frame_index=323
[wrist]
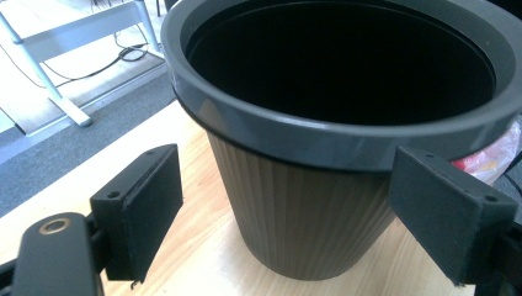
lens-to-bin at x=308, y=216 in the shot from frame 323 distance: 195 millimeters
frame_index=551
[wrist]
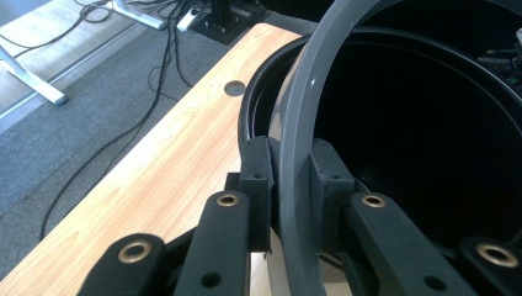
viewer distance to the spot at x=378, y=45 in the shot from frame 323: 284 millimeters
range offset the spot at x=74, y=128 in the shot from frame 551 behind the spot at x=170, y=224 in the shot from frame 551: 850 millimeters
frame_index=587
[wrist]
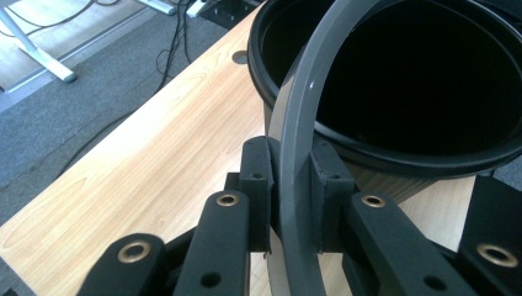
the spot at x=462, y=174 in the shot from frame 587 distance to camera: 171 millimeters
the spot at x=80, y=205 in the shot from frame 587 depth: 428 millimeters
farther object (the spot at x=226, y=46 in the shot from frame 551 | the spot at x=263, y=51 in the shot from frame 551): the spot at x=226, y=46 in the shot from frame 551
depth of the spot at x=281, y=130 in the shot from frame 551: 91 millimeters
